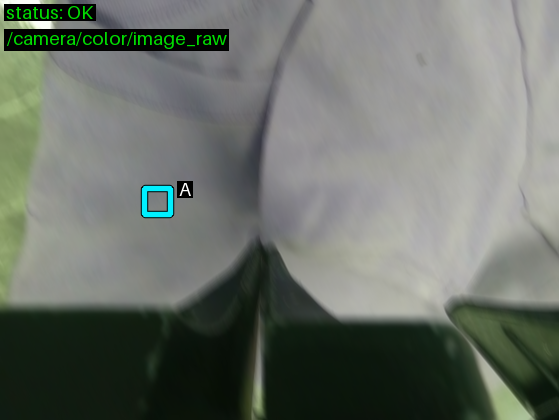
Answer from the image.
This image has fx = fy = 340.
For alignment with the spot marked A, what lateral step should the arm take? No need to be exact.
Left: 5 centimeters.

